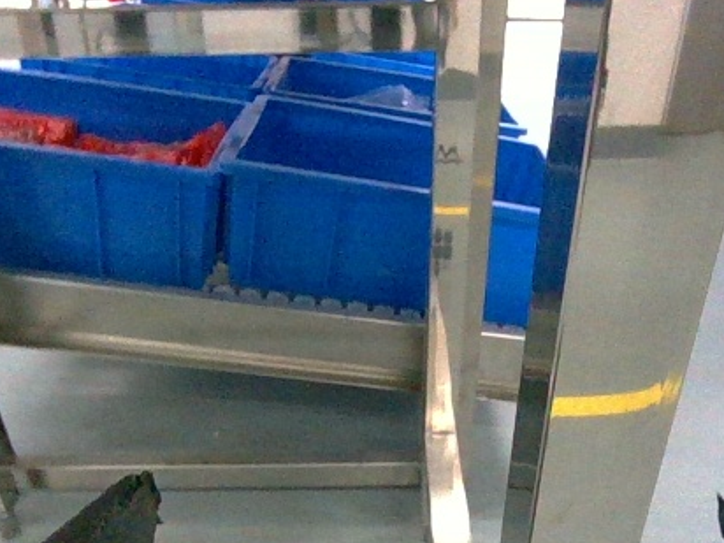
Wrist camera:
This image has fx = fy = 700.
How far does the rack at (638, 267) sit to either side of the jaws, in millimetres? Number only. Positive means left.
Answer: -57
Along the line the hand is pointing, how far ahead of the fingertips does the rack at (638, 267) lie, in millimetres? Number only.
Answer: 85
